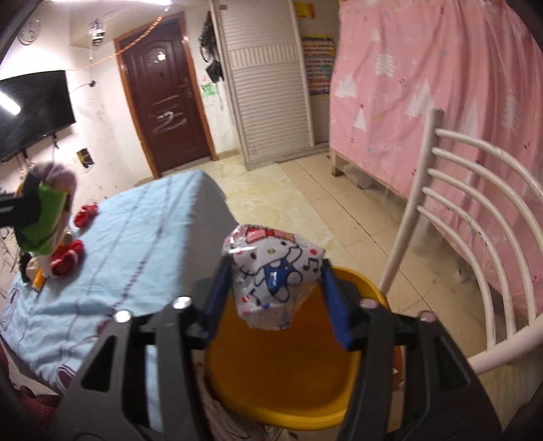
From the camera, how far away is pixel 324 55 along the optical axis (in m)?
1.616

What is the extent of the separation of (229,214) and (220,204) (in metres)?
0.033

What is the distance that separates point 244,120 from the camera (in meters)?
1.790

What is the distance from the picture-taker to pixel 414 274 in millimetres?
867

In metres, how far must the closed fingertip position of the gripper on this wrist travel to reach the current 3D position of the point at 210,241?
0.174

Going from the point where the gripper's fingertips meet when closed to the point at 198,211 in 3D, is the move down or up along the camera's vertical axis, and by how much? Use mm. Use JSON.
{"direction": "up", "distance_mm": 40}

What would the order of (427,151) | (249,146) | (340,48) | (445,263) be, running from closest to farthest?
(427,151) < (445,263) < (340,48) < (249,146)

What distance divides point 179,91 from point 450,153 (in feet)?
8.480

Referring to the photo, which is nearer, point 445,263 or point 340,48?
point 445,263

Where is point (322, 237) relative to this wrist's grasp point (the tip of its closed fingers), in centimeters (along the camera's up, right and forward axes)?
(-10.0, 27.5, 107.3)

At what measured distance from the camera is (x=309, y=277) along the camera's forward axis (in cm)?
10.1

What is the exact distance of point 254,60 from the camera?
1483 mm

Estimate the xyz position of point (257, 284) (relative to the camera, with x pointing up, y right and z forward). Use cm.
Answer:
(-3.4, -0.9, 9.6)

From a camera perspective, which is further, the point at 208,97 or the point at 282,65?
the point at 208,97

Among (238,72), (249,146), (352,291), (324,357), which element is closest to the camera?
(352,291)

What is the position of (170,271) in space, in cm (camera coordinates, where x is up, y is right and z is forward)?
(-5.5, -10.0, 17.6)

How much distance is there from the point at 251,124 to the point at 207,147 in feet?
2.847

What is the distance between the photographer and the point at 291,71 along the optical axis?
1621 mm

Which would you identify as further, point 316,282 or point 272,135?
point 272,135

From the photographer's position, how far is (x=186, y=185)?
312 millimetres

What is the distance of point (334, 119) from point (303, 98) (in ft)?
1.952

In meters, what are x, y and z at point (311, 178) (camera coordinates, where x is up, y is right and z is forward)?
(0.303, 0.307, 1.760)

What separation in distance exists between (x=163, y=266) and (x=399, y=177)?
116.2 cm

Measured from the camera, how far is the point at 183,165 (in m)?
2.446

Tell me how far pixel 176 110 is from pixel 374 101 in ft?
6.957

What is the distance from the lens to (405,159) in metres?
0.929

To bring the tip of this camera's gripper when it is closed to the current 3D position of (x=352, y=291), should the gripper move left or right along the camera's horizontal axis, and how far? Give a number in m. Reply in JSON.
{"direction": "right", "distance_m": 0.034}
